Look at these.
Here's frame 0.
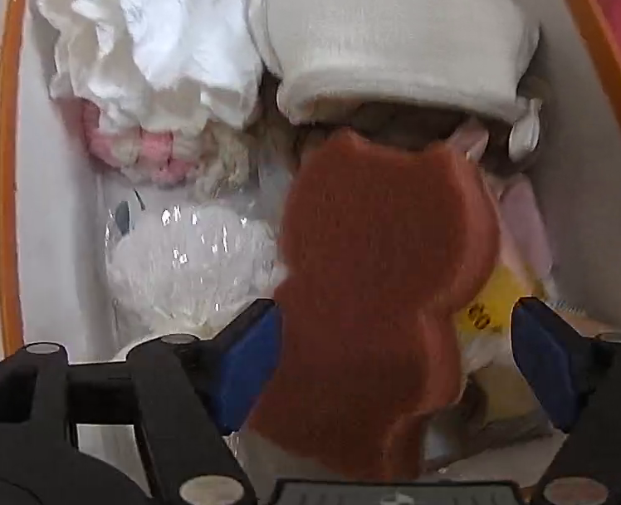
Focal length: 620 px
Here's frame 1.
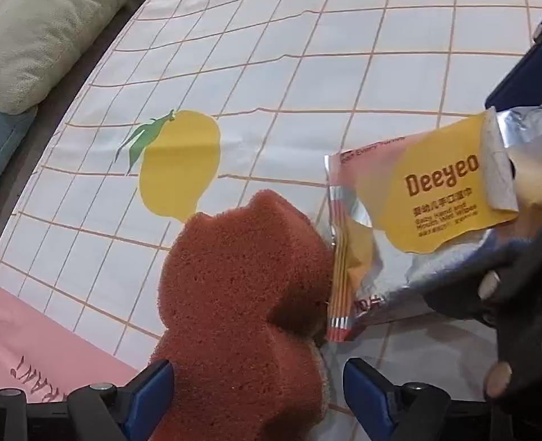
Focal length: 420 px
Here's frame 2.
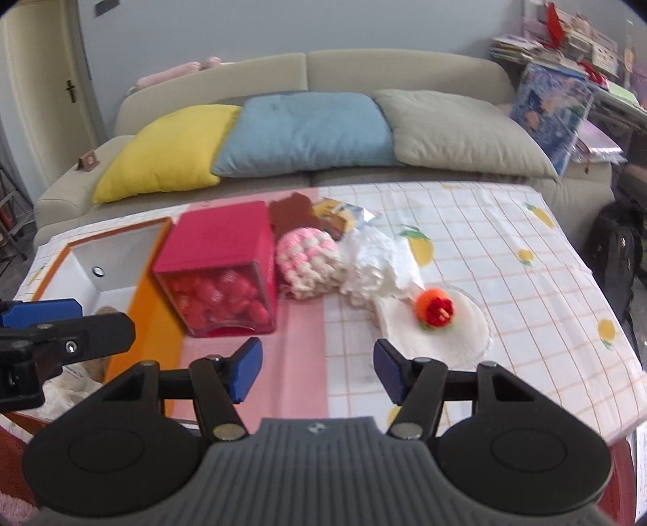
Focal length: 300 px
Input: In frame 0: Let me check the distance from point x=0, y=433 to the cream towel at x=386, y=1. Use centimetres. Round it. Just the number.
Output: 21
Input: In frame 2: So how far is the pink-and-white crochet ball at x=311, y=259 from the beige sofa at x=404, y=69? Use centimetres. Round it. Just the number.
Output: 114
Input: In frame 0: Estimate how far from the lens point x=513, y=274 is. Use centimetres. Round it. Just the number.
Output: 21
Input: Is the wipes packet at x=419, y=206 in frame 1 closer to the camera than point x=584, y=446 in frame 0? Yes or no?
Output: No.
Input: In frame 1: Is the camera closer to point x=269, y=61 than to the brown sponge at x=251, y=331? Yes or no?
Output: No.
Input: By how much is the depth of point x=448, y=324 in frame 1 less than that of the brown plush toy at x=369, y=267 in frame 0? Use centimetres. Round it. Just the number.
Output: 5
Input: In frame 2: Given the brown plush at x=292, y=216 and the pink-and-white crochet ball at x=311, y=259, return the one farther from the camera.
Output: brown plush
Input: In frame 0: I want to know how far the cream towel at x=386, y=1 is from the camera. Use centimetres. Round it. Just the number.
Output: 23
